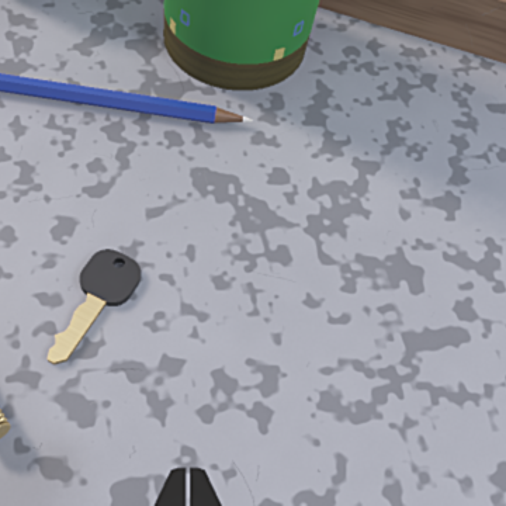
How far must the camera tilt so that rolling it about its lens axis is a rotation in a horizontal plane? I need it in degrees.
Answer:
about 32°
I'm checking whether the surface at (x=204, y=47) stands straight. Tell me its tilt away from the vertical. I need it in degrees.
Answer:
about 0°
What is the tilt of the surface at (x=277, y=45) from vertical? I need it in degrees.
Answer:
about 0°
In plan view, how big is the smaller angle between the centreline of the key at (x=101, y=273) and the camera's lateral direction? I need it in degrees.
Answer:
about 64°
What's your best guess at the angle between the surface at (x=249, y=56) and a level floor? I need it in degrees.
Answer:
about 90°
